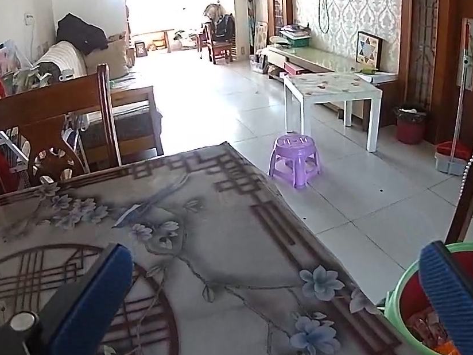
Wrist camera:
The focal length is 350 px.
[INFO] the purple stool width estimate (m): 0.3
